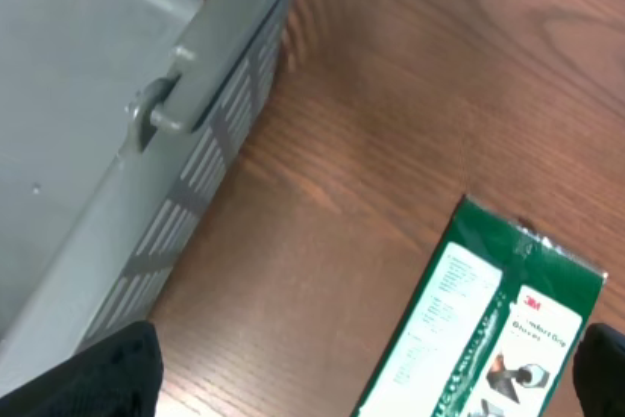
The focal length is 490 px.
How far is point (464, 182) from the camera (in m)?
0.429
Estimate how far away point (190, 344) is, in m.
0.372
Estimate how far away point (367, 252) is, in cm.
40.5
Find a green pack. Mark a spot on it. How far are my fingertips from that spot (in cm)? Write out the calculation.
Where the fingertips would meet: pixel (359, 350), depth ~ 9.5 cm
Green pack: pixel (460, 388), depth ~ 38.2 cm
Forward = object depth - fingertip depth = 38.2 - 9.5 = 28.7 cm
Right of the fingertips ~ 7.6 cm
Down from the fingertips ~ 13.2 cm
Distance = sqrt(forward**2 + right**2 + down**2) = sqrt(28.7**2 + 7.6**2 + 13.2**2) = 32.5 cm
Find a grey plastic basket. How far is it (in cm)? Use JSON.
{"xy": [79, 17], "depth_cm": 38.2}
